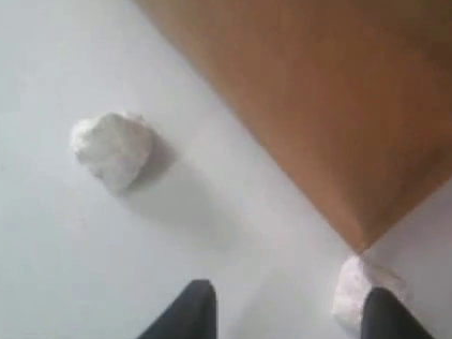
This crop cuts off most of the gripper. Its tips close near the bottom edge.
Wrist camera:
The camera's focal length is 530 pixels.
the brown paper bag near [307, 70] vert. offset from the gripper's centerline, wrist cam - 58mm up
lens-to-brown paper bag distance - 104mm
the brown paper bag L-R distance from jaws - 3mm right
